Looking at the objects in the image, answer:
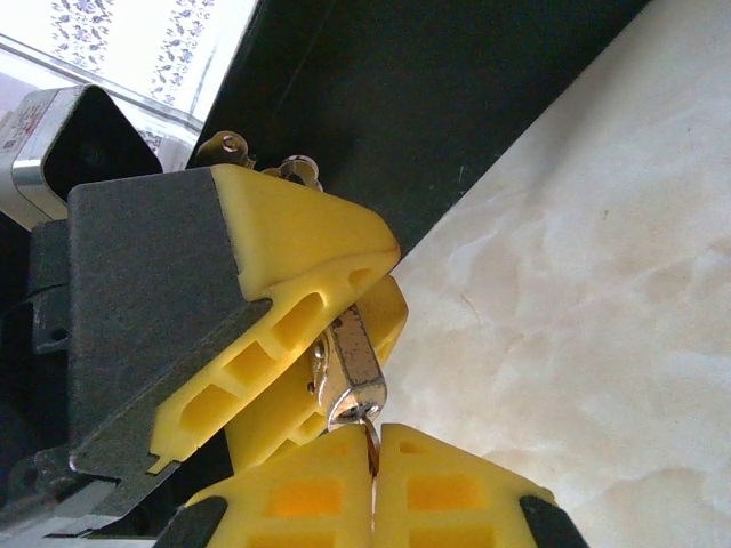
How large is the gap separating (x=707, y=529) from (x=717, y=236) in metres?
0.05

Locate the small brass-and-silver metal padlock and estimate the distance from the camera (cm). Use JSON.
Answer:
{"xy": [352, 371], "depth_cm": 8.7}

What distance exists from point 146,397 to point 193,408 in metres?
0.02

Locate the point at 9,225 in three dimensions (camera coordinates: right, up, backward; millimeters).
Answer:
(-80, 12, -100)

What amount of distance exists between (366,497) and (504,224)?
0.10m

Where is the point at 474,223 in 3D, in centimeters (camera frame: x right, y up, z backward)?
(3.6, 1.8, -14.9)

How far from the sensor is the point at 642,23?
4.53 inches

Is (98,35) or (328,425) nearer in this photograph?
(328,425)

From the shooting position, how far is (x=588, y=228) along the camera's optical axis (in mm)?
113

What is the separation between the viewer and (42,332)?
0.08 meters

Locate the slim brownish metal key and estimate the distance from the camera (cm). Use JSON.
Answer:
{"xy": [372, 443], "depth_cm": 8.1}

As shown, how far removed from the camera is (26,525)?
0.224ft

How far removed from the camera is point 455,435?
132 mm

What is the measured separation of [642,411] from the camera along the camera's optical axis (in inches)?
3.61

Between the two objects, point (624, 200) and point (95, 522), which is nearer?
point (95, 522)

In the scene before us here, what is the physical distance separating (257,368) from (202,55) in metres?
0.69

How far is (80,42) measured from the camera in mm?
644

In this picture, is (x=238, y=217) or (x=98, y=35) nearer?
(x=238, y=217)

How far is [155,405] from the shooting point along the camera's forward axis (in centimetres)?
7.0
